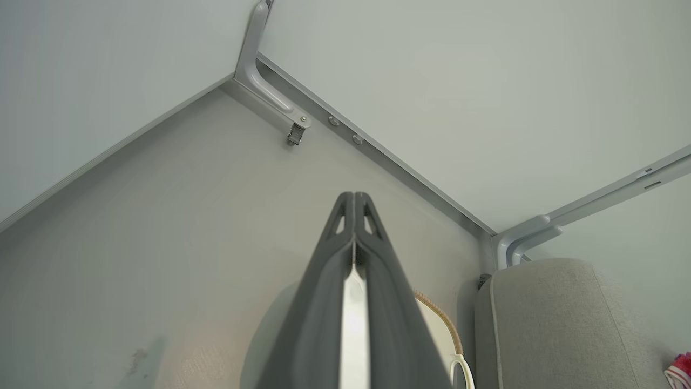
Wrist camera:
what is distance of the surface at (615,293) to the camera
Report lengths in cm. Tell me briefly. Depth: 48.0cm.
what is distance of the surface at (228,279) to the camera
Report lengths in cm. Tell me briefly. Depth: 45.0cm.
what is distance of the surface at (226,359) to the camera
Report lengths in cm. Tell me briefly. Depth: 39.0cm.
